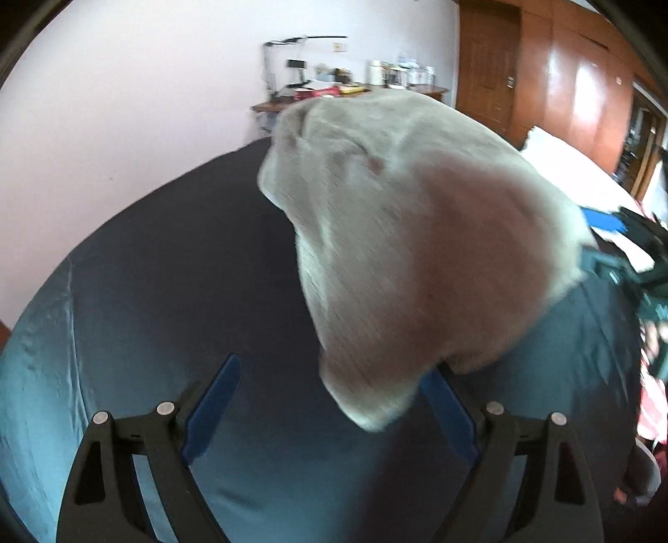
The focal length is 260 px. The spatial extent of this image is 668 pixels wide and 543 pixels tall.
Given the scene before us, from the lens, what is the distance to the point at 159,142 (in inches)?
39.16

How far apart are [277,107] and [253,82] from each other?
0.280m

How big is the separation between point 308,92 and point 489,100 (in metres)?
3.015

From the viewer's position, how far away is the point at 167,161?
109.8cm

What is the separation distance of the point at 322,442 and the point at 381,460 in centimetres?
4.0

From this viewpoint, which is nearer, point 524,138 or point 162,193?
point 162,193

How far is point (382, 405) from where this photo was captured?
98mm

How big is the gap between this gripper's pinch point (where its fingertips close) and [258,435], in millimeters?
81

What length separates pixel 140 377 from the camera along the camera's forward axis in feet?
0.550

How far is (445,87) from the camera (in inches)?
93.30

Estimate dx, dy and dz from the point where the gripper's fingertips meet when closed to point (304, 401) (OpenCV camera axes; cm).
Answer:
(-1.6, 4.3, 3.1)

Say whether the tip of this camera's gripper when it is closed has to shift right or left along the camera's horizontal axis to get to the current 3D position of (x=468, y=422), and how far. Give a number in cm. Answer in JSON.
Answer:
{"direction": "right", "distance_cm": 4.2}

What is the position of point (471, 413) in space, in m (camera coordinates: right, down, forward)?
(0.044, 0.039, 0.063)

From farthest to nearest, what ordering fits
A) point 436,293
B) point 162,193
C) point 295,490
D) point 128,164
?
point 128,164, point 162,193, point 295,490, point 436,293

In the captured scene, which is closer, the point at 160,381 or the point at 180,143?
the point at 160,381

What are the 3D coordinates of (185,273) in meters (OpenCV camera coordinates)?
(-0.152, -0.015, 0.243)

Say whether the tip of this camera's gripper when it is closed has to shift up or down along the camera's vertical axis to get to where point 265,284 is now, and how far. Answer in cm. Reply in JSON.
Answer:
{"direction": "up", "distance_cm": 3.7}

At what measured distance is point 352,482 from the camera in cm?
12.6

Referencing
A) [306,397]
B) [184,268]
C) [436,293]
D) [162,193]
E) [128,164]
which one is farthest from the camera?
[128,164]

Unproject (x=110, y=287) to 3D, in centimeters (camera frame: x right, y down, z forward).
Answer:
(-27.6, 0.0, 23.7)

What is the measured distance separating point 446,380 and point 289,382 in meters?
0.118

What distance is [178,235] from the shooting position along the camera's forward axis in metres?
0.284

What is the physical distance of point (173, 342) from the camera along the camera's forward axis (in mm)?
191

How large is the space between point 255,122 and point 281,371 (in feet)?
5.435

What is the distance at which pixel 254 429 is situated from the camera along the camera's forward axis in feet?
0.489

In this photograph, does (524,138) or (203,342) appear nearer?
(203,342)

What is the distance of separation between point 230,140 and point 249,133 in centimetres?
13.7
